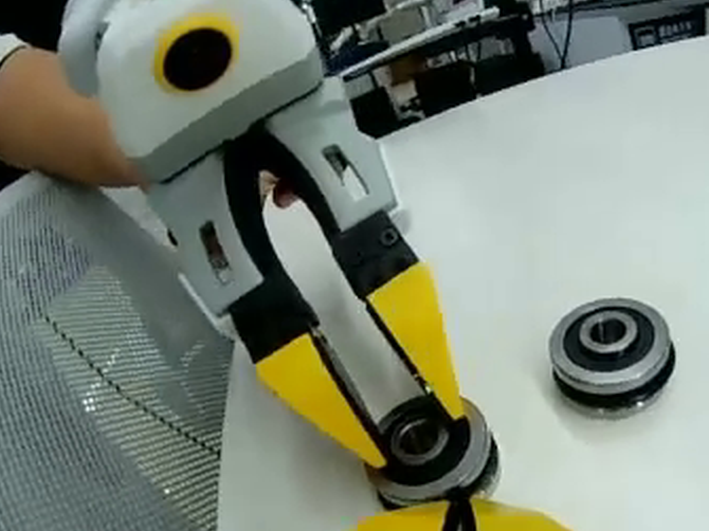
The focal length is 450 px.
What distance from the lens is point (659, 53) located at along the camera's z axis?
1.644 ft

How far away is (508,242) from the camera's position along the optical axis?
0.239 m

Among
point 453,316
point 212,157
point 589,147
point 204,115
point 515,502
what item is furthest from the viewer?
point 589,147

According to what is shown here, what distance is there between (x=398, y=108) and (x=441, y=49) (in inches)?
114.31

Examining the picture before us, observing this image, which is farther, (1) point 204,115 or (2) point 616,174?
(2) point 616,174

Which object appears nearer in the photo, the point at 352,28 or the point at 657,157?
the point at 657,157

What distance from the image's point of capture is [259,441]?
0.635 feet

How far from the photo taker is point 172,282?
0.305 m

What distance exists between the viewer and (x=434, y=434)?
0.423 feet

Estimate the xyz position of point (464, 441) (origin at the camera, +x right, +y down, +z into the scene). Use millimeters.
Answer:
(31, 52, 122)

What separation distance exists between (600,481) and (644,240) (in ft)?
0.434

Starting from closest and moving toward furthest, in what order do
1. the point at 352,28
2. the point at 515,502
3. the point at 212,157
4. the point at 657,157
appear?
the point at 515,502 < the point at 212,157 < the point at 657,157 < the point at 352,28

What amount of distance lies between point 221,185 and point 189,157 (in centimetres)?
1.8

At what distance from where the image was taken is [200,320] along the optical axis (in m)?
0.301

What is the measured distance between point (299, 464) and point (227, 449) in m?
0.050

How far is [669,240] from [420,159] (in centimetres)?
29.2

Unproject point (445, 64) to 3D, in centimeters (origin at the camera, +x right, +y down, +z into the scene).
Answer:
(61.8, -150.8, 306.2)

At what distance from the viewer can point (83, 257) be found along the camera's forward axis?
25.2cm

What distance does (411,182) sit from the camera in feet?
1.276

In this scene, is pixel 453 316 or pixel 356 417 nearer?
pixel 356 417

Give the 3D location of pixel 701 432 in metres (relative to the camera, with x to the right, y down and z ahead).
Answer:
(0.102, 0.051, 0.098)

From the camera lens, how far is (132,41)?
11.3cm

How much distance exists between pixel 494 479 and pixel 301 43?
156mm
